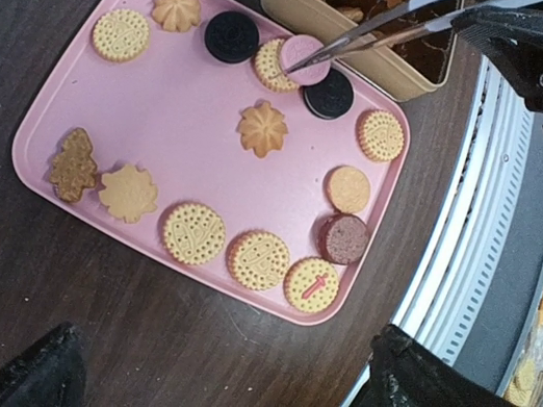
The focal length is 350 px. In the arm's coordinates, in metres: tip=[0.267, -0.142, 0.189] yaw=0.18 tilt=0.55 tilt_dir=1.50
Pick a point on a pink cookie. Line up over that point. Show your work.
Pink cookie: pixel (302, 45)
Spot straight below the gripper: (194, 261)
Gap right in the picture ≈ 0.088 m
Gap up in the picture ≈ 0.177 m
Picture right, in the arm's axes = (cos(yaw), sin(yaw)) = (cos(0.18), sin(0.18)) = (0.984, 0.179)
Picture up, in the arm's axes = (-sin(yaw), cos(yaw)) = (-0.179, 0.984)
Move = gap right × picture right + gap up × picture up = 0.088 × (0.984, 0.179) + 0.177 × (-0.179, 0.984) = (0.055, 0.190) m
New position = tip + move = (0.267, -0.142) + (0.055, 0.190) = (0.322, 0.048) m
Distance to move = √(0.055² + 0.190²) = 0.198 m
Lined up before the move (within 0.02 m)? 0.198 ≥ 0.02, so no
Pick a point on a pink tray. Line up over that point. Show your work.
Pink tray: pixel (160, 110)
Spot straight below the gripper: (194, 261)
Gap right in the picture ≈ -0.027 m
Gap up in the picture ≈ 0.118 m
Picture right, in the arm's axes = (cos(yaw), sin(yaw)) = (cos(0.18), sin(0.18)) = (0.984, 0.179)
Picture up, in the arm's axes = (-sin(yaw), cos(yaw)) = (-0.179, 0.984)
Move = gap right × picture right + gap up × picture up = -0.027 × (0.984, 0.179) + 0.118 × (-0.179, 0.984) = (-0.048, 0.111) m
New position = tip + move = (0.267, -0.142) + (-0.048, 0.111) = (0.219, -0.031) m
Distance to move = √((-0.048)² + 0.111²) = 0.121 m
Lined up before the move (within 0.02 m)? 0.121 ≥ 0.02, so no
